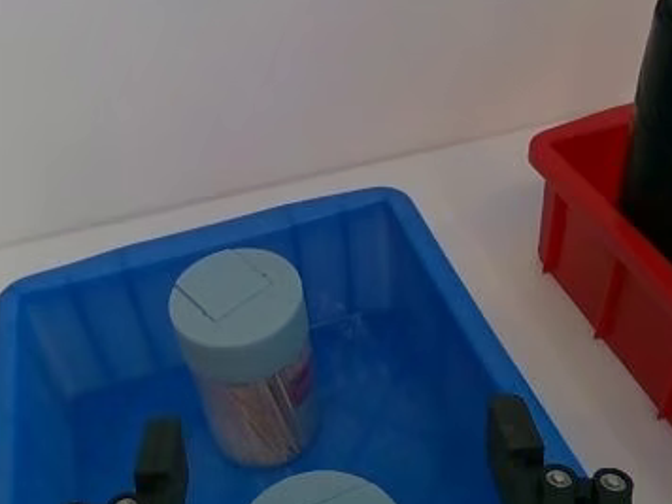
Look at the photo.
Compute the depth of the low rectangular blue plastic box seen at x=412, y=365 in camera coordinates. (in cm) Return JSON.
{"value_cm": 32.8}
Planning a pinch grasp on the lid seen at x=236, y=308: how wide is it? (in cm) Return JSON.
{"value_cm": 4.5}
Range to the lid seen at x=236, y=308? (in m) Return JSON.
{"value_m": 0.257}
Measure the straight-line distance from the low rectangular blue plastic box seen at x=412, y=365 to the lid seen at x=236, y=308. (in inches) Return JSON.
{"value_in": 4.2}
